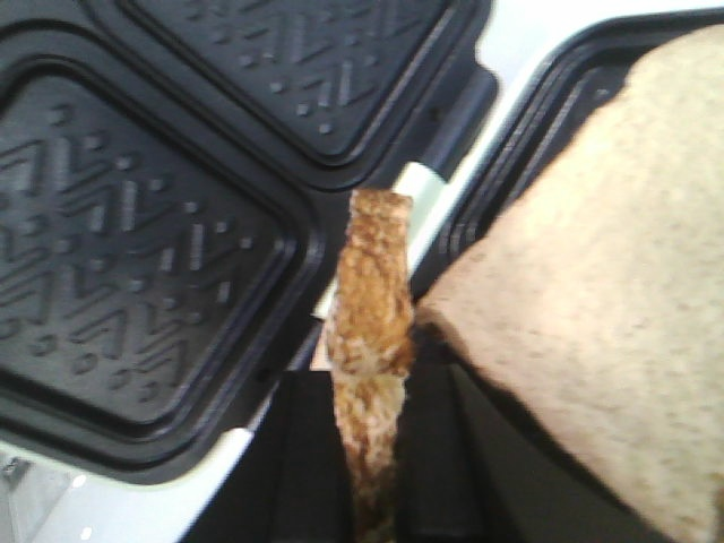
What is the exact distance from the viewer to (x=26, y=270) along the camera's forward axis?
17.3 cm

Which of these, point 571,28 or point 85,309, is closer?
point 85,309

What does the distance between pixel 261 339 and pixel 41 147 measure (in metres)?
0.10

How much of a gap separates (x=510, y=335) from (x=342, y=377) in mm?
71

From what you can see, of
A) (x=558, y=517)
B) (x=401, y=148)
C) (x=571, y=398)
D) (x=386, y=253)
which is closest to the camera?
(x=558, y=517)

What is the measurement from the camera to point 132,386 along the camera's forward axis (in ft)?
0.64

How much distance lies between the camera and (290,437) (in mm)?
98

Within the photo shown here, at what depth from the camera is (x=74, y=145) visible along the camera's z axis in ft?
0.57

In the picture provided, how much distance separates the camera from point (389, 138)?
0.23 meters

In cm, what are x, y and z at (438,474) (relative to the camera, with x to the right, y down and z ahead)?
(1.3, 3.6, 9.4)

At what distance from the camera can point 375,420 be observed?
0.10 metres

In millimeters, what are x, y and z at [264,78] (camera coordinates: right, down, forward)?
(-34, -65, 202)

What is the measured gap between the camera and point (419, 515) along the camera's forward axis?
8.7 cm

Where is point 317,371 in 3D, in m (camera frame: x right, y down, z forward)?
(-0.009, 0.024, 0.117)

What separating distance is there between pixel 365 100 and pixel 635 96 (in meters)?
0.10

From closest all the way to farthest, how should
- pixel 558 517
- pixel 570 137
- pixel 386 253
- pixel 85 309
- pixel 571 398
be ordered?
pixel 558 517
pixel 386 253
pixel 571 398
pixel 85 309
pixel 570 137

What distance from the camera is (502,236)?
0.587 feet

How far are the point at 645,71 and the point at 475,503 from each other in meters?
0.15

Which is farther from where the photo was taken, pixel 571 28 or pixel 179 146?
pixel 571 28

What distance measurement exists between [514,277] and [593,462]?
0.188 ft

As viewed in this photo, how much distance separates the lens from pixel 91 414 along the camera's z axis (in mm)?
189

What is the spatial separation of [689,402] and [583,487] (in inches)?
2.07

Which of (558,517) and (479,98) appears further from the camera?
(479,98)
